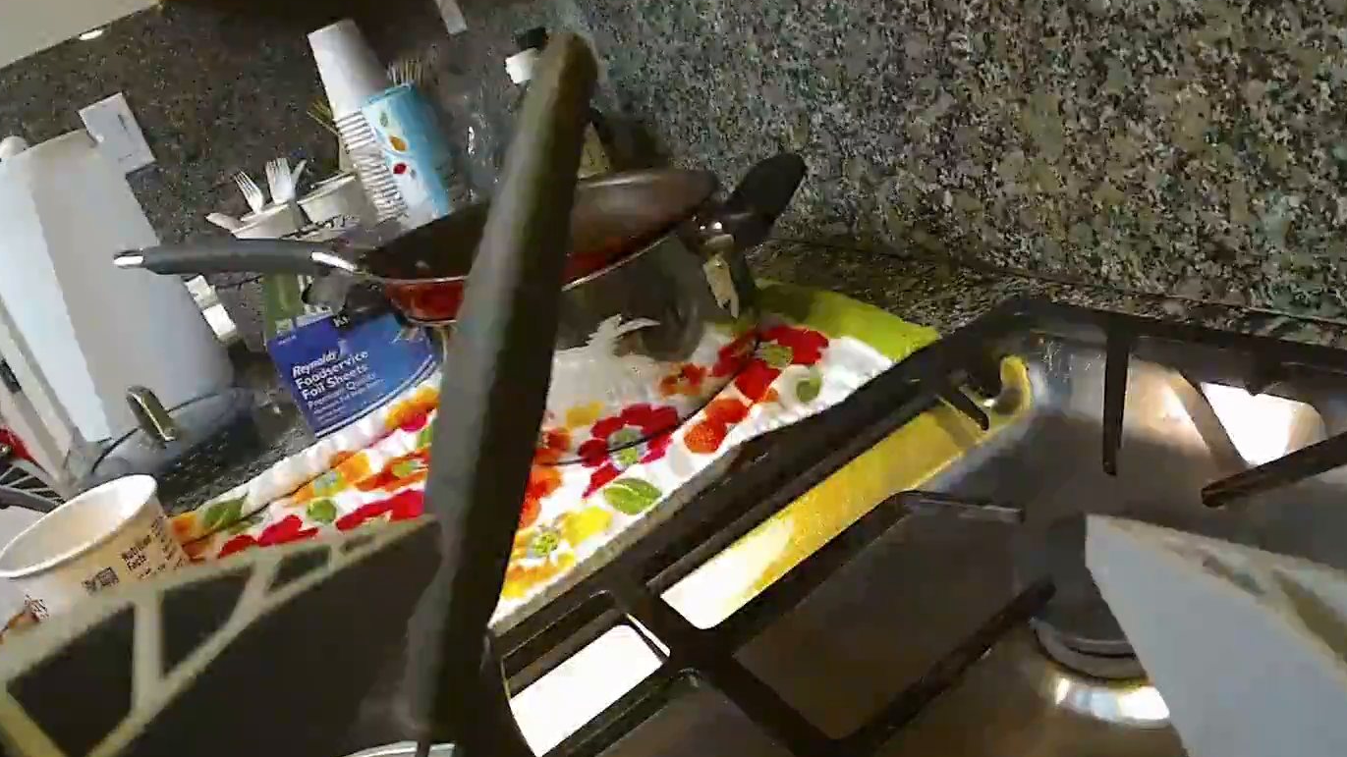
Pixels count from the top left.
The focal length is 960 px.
How wide does the spoon handle at (503, 399) measure? 0.018 m
